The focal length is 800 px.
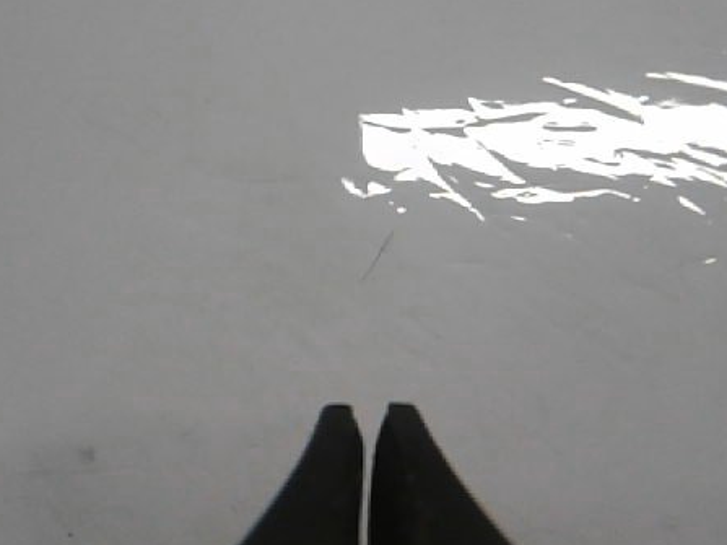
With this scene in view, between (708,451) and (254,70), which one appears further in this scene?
(254,70)

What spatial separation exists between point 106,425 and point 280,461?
4.3 cm

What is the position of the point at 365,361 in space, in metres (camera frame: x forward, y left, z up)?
(0.204, 0.000, -0.023)

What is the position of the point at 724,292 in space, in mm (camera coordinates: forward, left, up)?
(215, -96, -5)

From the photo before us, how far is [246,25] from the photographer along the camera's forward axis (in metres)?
0.237

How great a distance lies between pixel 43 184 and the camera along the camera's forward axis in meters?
0.216

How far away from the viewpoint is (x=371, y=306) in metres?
0.209

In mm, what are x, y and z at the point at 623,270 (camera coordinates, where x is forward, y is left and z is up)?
(216, -70, 1)

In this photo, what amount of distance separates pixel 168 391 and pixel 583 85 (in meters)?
0.145

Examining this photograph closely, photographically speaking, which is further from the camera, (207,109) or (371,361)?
(207,109)

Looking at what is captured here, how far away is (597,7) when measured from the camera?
244 millimetres

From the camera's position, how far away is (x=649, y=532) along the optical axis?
193mm

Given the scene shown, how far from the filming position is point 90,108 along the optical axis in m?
0.225

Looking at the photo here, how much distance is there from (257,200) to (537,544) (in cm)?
11.1

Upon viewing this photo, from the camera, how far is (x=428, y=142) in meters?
0.227

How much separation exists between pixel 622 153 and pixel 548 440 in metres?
0.085

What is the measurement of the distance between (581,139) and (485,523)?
0.166m

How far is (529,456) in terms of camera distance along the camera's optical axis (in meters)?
0.198

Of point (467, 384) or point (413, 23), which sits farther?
point (413, 23)

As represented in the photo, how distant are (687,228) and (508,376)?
0.067 meters

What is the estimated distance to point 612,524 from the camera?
193 millimetres
